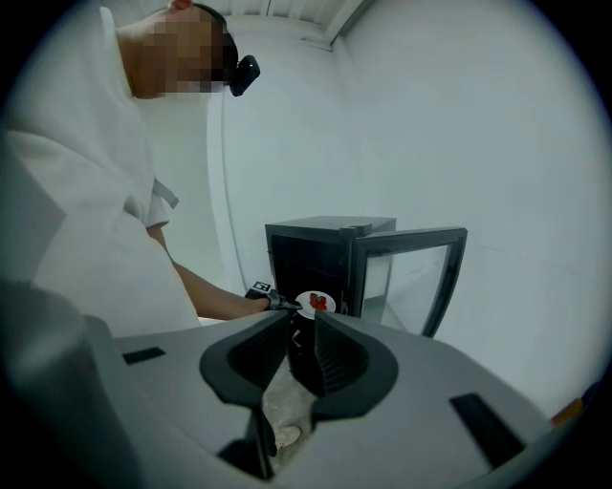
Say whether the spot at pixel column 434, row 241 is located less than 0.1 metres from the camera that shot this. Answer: No
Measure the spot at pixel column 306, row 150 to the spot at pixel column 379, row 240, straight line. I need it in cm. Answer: About 86.3 centimetres
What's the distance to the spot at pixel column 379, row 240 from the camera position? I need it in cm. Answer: About 25.3 centimetres
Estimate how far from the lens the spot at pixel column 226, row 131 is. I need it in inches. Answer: About 26.6 inches
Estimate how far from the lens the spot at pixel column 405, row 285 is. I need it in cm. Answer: About 33.9 centimetres
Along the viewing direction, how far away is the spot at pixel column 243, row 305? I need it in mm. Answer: About 370 millimetres
